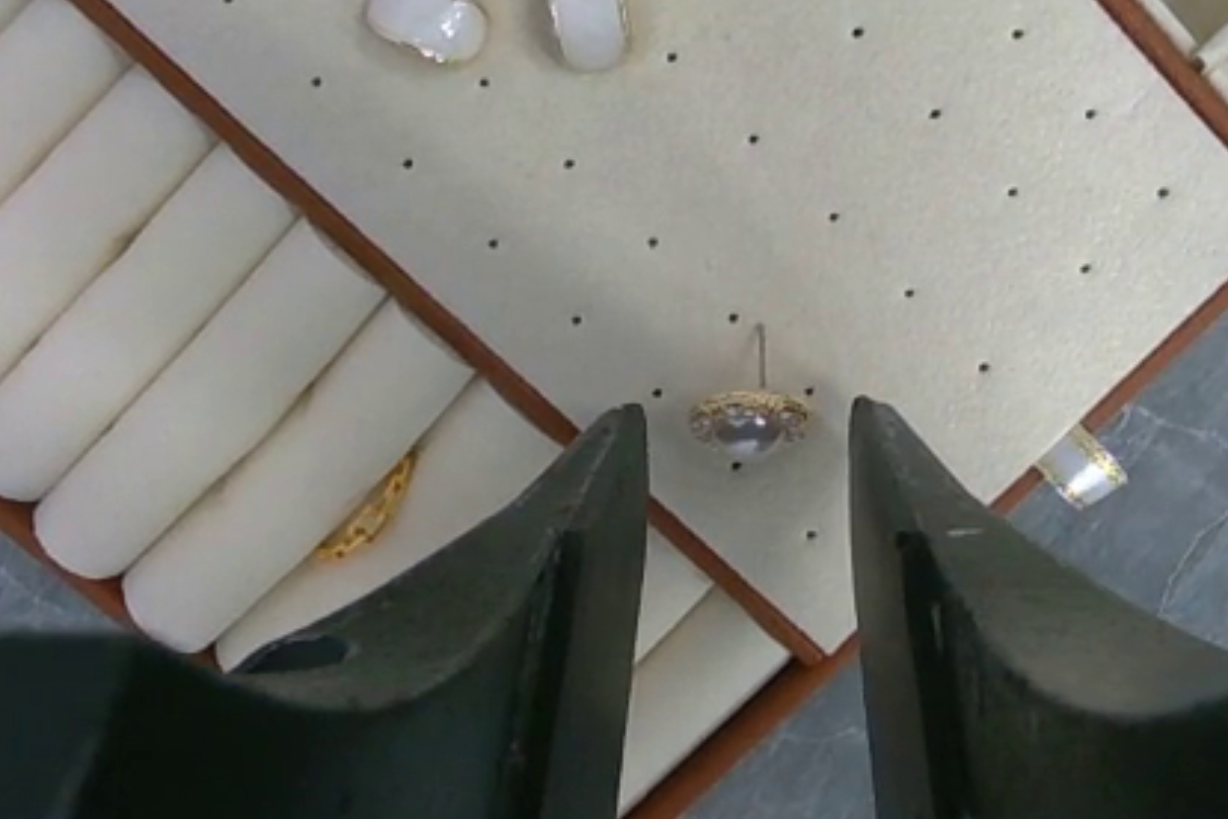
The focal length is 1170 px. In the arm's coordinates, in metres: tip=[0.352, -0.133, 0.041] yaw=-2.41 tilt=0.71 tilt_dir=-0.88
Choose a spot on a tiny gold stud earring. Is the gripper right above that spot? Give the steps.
Tiny gold stud earring: pixel (745, 425)
Where the gripper would land: (746, 435)
Error right in the image: about 0.000 m
Error up in the image: about 0.001 m
Image right, in the arm's axes = (cos(yaw), sin(yaw)) = (cos(-2.41), sin(-2.41)) = (-0.744, -0.668)
Image up, in the arm's axes = (-sin(yaw), cos(yaw)) = (0.668, -0.744)
Move = error right * image right + error up * image up = 0.000 * (-0.744, -0.668) + 0.001 * (0.668, -0.744) = (0.001, -0.001) m
Goal = tip + move = (0.352, -0.133) + (0.001, -0.001) = (0.353, -0.134) m
Length of the move = sqrt(0.001^2 + (-0.001)^2) = 0.001 m
Lined up (within 0.02 m)? 0.001 < 0.02, so yes
